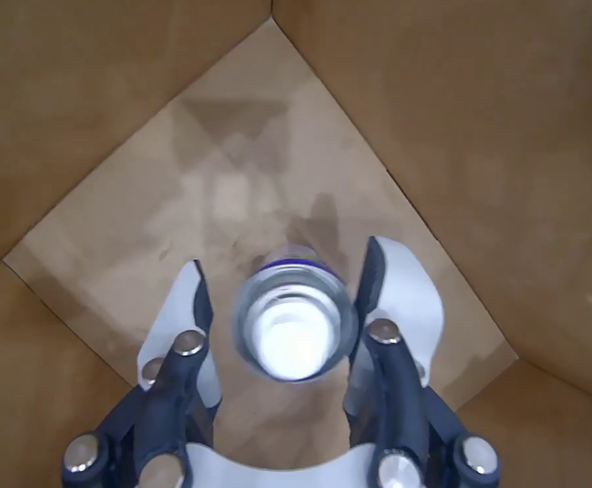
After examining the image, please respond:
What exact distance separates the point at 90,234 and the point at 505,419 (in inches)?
11.82

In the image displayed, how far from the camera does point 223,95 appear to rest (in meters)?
0.201

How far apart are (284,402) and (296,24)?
0.784 ft

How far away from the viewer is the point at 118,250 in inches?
8.03

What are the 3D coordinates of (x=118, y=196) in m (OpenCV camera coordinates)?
(-0.114, -0.029, 0.201)

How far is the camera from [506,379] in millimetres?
231

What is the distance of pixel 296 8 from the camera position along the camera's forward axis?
16.1 centimetres

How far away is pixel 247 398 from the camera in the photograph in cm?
21.9

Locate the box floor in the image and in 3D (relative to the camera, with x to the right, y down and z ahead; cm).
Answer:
(146, 215), at (-9.8, -1.6, 20.4)

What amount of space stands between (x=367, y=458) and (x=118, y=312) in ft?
0.638

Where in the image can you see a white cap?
(291,331)

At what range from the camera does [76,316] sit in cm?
20.3

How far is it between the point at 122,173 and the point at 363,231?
16.1 centimetres

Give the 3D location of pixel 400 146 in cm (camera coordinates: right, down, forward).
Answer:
(5.6, -5.2, 17.7)

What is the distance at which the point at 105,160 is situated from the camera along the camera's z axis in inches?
7.78

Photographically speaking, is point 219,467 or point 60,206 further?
point 60,206

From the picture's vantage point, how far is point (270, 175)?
20.9 cm

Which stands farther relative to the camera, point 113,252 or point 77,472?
point 113,252

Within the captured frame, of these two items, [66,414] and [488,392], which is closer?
[66,414]
